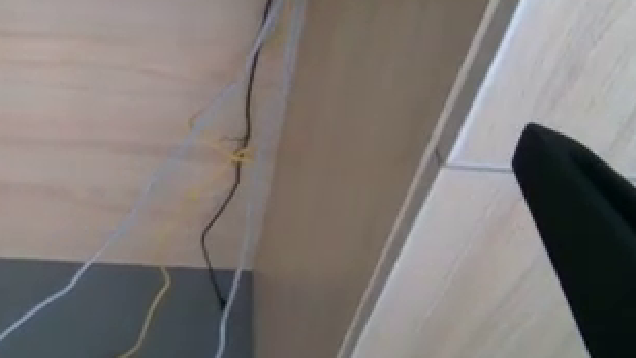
- distance from camera to the surface at <492, 30>: 37.8 centimetres
- the surface at <252, 222>–the surface at <93, 150> distance: 28.4 centimetres
- distance camera to the surface at <504, 23>: 36.9 centimetres
